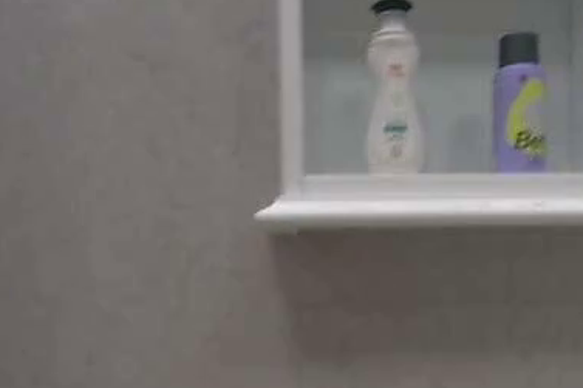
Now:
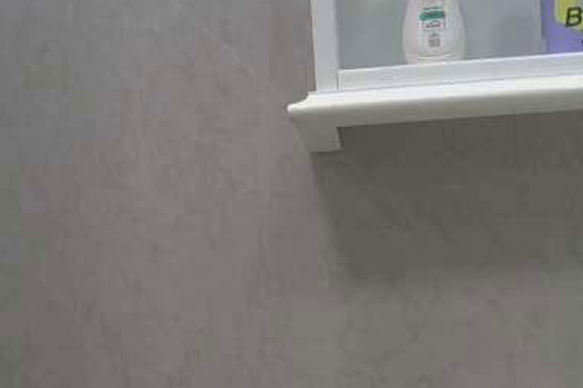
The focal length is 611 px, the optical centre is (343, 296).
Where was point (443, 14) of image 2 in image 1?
[405, 128]
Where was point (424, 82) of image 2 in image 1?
[386, 193]
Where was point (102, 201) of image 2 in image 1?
[57, 272]
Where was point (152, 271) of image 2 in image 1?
[106, 343]
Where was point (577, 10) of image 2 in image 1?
[526, 134]
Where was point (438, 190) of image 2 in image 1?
[390, 277]
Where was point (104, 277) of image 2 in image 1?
[55, 347]
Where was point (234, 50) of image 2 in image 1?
[198, 130]
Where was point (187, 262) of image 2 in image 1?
[143, 335]
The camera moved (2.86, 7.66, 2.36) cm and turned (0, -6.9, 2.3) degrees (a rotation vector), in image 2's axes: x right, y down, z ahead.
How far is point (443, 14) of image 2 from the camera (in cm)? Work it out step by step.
Match in image 1: (405, 128)
Lens distortion: small
Corrected for the turn = (405, 128) rotated by (0, 6.9, -2.3) degrees = (474, 121)
Parallax in y = 121 - 14 = 107 px
Pixels from centre = 121 - 296 = -175 px
Depth = (focal length * move down - pixels from centre * move ahead) / parallax = (611 * 7.66 - (-175) * 2.36) / 107 = (4680.26 - (-413)) / 107 = 5093.26 / 107 = 47.6 cm
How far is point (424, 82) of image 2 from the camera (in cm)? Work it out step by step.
Match in image 1: (386, 193)
Lens distortion: small
Corrected for the turn = (386, 193) rotated by (0, 6.9, -2.3) degrees = (457, 188)
Parallax in y = 188 - 82 = 106 px
Pixels from centre = 188 - 296 = -108 px
Depth = (focal length * move down - pixels from centre * move ahead) / parallax = (611 * 7.66 - (-108) * 2.36) / 106 = (4680.26 - (-254.88)) / 106 = 4935.14 / 106 = 46.6 cm
